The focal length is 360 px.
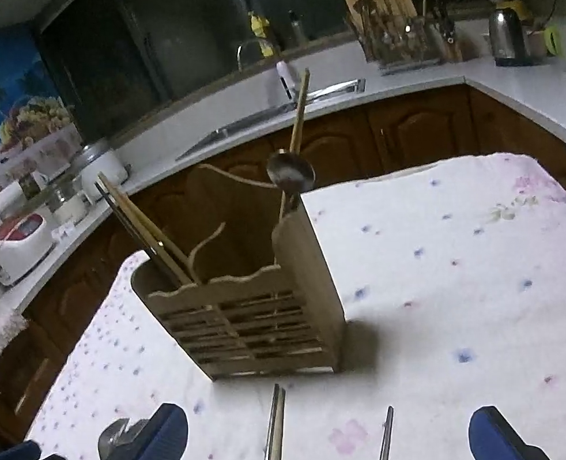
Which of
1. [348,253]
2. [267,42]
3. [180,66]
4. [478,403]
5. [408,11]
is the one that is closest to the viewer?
[478,403]

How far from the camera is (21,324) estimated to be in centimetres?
86.2

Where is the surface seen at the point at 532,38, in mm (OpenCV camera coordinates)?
(910, -828, 988)

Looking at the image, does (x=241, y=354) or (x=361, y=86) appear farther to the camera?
(x=361, y=86)

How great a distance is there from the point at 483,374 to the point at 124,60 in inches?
93.57

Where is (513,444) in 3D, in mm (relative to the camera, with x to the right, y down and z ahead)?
(60, 53, 65)

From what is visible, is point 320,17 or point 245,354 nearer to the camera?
point 245,354

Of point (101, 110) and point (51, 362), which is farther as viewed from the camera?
point (101, 110)

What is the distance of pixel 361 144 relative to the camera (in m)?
1.22

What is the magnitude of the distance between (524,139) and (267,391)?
726mm

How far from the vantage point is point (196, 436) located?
278 mm

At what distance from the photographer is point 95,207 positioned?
1554mm

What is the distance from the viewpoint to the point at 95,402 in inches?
15.12

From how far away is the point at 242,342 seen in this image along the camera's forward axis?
29.0 cm

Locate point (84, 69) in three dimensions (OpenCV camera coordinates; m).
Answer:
(-1.333, -1.141, 1.938)

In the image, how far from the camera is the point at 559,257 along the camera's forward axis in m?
0.27

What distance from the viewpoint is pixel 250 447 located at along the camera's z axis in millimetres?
247

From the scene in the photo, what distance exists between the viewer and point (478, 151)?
1122mm

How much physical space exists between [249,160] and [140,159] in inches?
40.92

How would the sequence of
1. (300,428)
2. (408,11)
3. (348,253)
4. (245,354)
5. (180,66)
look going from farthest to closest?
(180,66) > (408,11) > (348,253) > (245,354) > (300,428)

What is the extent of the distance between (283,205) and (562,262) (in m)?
0.27

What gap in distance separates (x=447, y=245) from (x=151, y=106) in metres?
2.10

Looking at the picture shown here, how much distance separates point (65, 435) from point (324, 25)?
1866 mm
